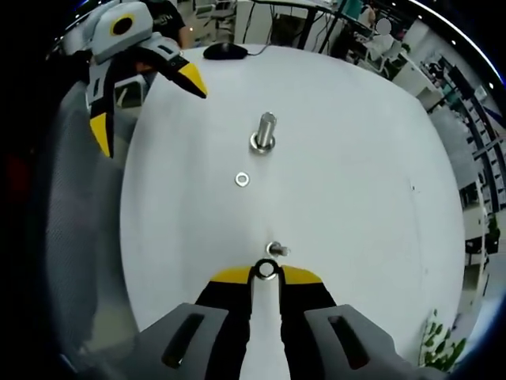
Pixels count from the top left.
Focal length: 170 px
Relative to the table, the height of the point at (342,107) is 0.000 m.
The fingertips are 0.079 m off the table.
